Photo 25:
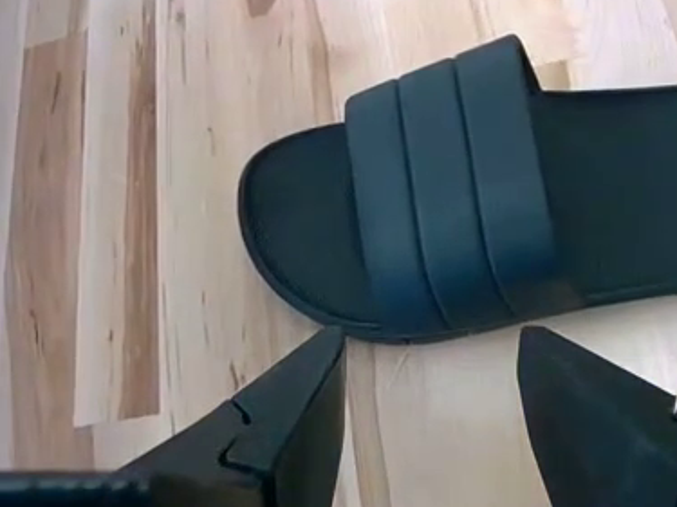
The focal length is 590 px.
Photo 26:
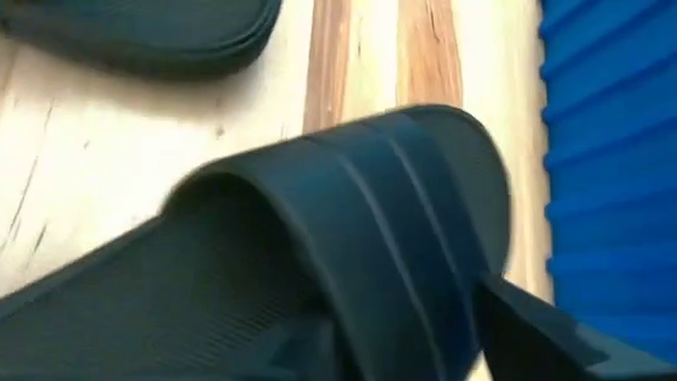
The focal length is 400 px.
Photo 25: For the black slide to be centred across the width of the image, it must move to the left.
